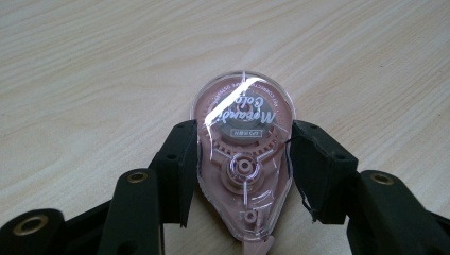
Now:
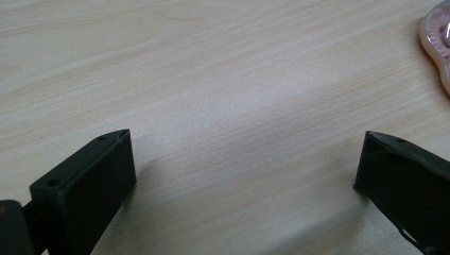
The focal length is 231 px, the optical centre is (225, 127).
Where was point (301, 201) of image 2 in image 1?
out of view
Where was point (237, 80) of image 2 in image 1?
hidden
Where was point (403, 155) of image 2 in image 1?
on the gripper
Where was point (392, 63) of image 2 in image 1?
hidden
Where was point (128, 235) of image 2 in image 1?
out of view
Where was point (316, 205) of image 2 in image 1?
out of view
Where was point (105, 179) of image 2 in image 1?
on the gripper
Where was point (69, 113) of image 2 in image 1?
out of view
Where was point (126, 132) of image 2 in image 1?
on the gripper
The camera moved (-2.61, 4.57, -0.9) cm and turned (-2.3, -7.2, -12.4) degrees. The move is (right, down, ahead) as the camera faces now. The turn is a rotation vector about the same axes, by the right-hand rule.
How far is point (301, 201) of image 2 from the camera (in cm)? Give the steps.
In image 1: out of view, so can't triangulate
Estimated depth ≈ 9.2 cm
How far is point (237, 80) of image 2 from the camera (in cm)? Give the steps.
In image 1: hidden, so can't triangulate
Estimated depth ≈ 11.9 cm
